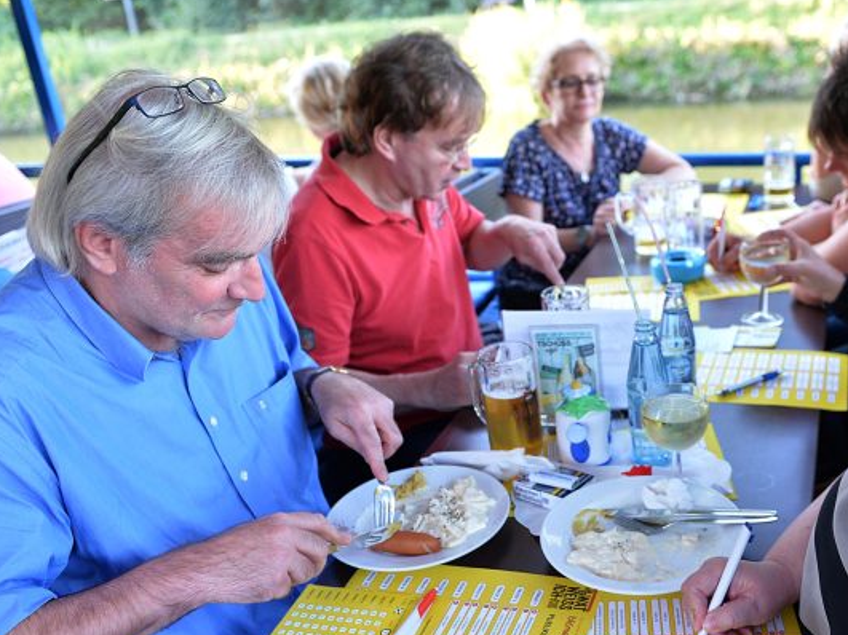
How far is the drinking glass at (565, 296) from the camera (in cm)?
195.5
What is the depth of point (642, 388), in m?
1.585
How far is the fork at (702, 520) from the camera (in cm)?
133.2
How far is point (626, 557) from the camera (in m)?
1.272
